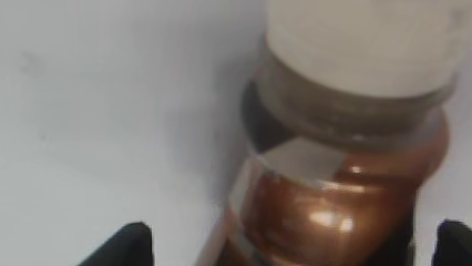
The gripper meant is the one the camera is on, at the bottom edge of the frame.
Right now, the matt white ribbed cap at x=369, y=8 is 6.7 centimeters from the gripper tips.
